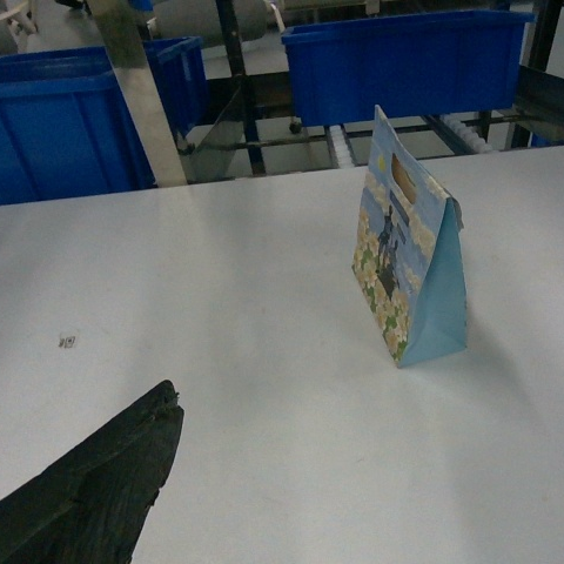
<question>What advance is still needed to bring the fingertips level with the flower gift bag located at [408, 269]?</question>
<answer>8.1 inches.</answer>
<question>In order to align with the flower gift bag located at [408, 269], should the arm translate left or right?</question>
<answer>Right.</answer>
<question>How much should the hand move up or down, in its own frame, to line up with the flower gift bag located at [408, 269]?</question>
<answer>Down: 3.0 inches.</answer>
